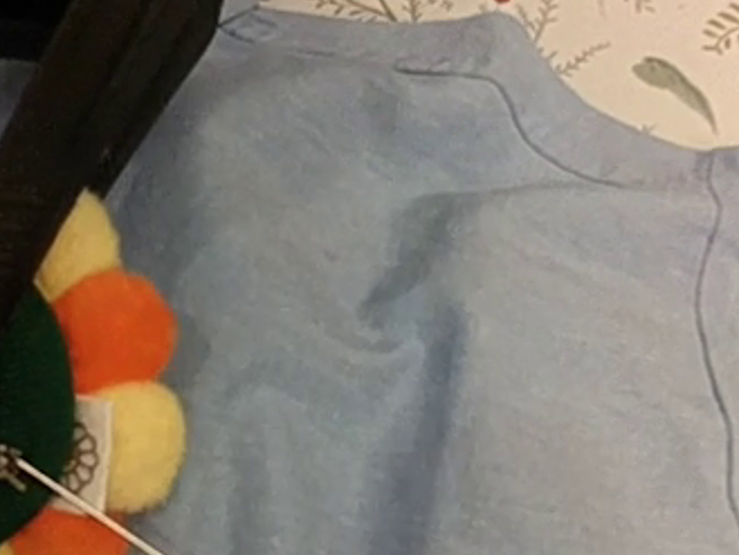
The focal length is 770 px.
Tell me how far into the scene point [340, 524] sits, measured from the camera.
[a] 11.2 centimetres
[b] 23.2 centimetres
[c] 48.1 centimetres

[a]

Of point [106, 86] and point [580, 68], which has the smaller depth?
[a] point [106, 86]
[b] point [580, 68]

[a]

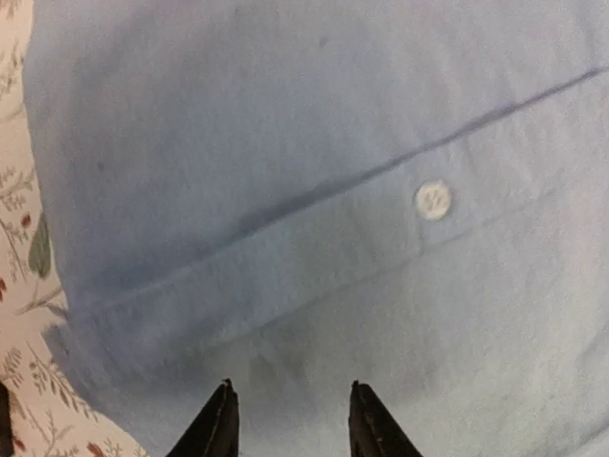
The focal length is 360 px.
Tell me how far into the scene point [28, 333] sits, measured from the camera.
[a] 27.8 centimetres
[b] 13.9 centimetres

[b]

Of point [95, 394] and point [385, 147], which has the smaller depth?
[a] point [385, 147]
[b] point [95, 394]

[a]

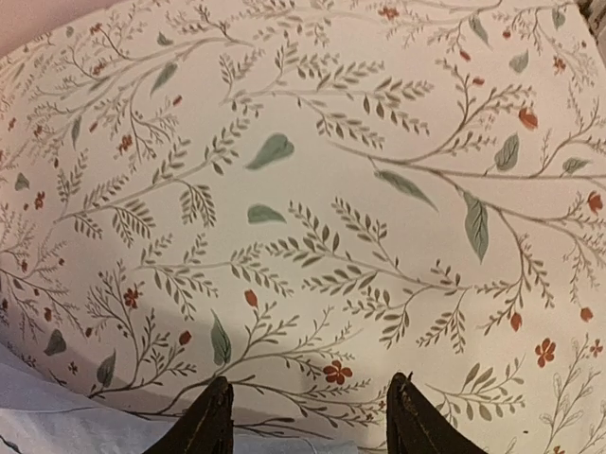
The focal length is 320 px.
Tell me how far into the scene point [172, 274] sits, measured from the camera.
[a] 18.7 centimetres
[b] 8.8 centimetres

[a]

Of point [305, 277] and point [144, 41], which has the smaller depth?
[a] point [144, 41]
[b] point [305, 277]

[b]

